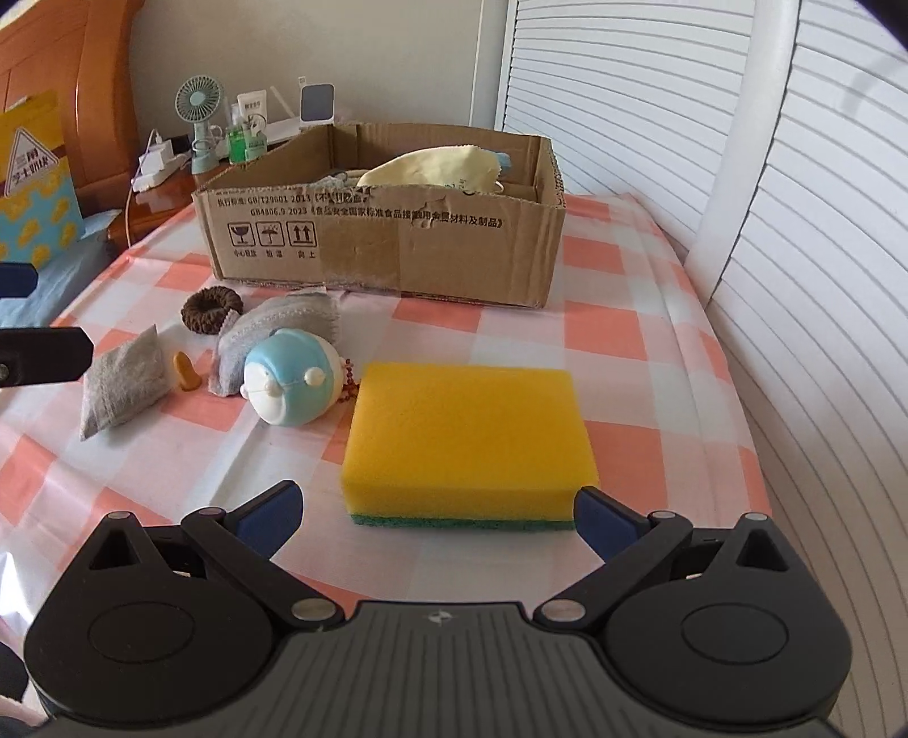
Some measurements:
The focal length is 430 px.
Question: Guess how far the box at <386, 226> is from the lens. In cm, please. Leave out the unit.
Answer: 24.5

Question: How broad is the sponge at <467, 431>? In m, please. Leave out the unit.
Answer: 0.068

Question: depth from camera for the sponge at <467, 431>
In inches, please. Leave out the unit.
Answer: 6.6

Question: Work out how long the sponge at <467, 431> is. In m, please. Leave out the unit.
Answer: 0.098

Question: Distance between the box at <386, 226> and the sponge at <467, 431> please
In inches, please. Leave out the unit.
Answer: 5.8

